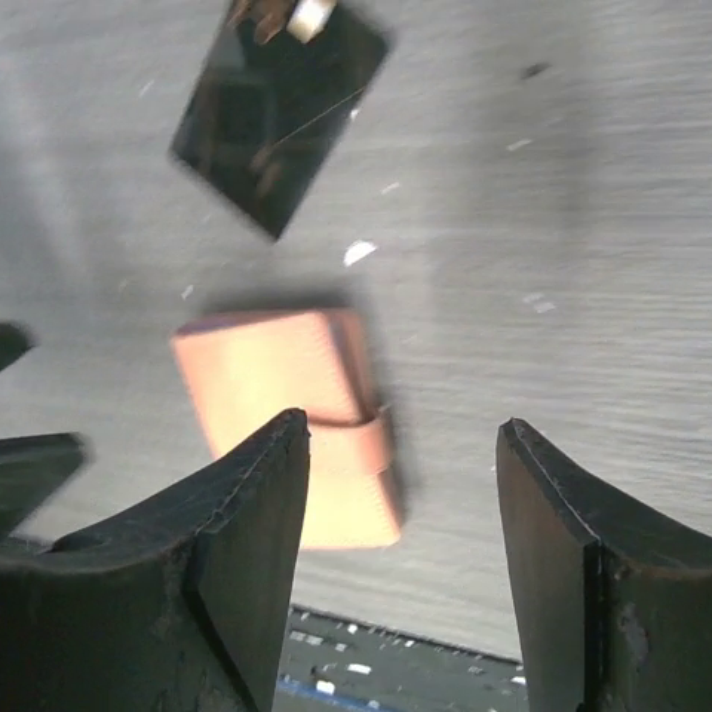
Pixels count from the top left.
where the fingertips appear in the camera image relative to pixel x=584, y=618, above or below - Above.
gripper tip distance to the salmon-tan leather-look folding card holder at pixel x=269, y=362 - 4.1 inches.
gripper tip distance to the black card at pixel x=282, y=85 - 5.2 inches.
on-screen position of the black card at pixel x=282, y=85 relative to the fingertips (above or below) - Above.
